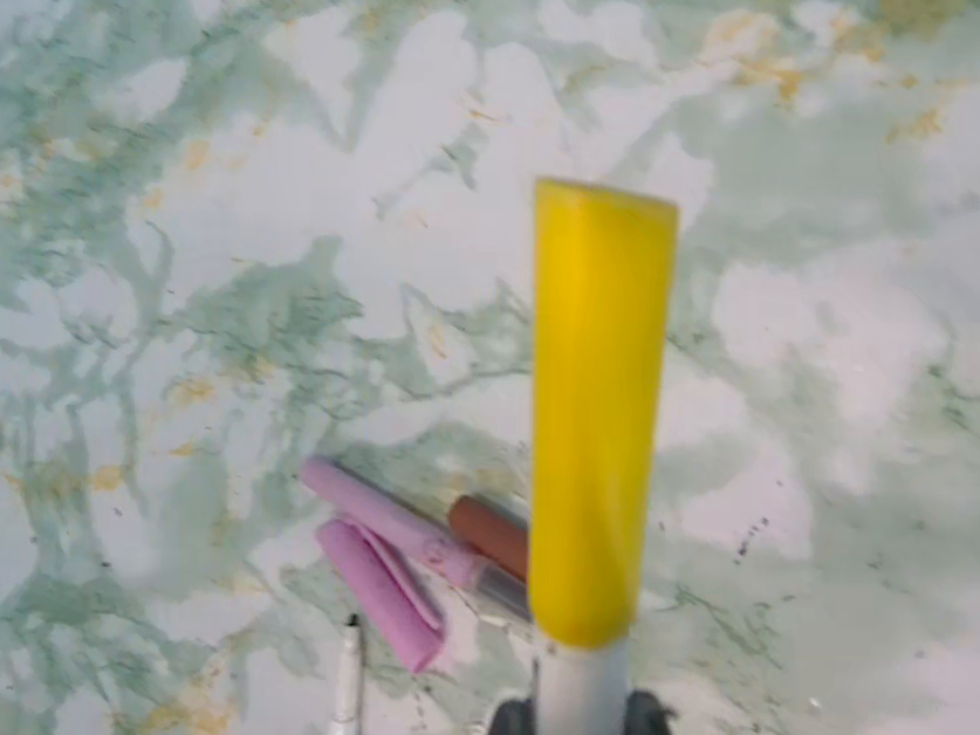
**Question:** Taking x to grow rightward, would the offset dx = x_object - x_centre for the pink pen at (337, 486) be negative or positive?
**Answer:** negative

**Question:** Which side of the pink pen at (337, 486) would I tap, left or right as seen in the image, to move it closer to the yellow pen cap at (603, 233)?
**Answer:** left

**Question:** In a left-right flipped copy of this picture, which side would the yellow pen cap at (603, 233) be on relative to the white pen at (353, 638), left or right?
**Answer:** left

